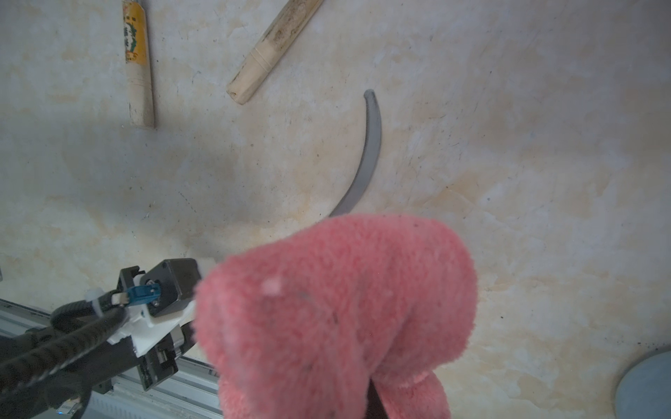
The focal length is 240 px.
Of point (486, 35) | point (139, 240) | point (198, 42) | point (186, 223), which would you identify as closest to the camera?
point (486, 35)

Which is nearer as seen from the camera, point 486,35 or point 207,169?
point 486,35

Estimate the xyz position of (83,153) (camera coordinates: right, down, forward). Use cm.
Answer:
(-36.9, -9.7, 35.0)

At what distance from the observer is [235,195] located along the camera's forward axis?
28.9 cm

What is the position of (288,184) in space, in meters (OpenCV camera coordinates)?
(-0.048, -0.041, 0.267)

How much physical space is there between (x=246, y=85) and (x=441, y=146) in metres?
0.202

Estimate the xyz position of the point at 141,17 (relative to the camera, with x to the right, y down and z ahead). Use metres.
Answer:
(-0.221, -0.223, 0.274)

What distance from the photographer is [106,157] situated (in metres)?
0.338

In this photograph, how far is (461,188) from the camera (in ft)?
0.717

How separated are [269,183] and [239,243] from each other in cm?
8.4

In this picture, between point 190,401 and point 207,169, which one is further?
point 190,401

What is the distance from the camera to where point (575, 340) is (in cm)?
21.1

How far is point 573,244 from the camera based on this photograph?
0.201 meters

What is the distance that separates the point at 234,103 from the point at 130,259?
280mm

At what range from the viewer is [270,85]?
25.4cm

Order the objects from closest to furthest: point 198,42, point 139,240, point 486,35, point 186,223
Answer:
1. point 486,35
2. point 198,42
3. point 186,223
4. point 139,240

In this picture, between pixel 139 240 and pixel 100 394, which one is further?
pixel 100 394

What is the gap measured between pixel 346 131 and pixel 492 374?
0.896ft

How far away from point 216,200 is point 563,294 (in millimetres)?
373

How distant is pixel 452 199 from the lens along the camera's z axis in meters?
0.222

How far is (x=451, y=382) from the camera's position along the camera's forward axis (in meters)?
0.250

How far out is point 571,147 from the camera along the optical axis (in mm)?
191

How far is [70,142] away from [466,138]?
0.535m
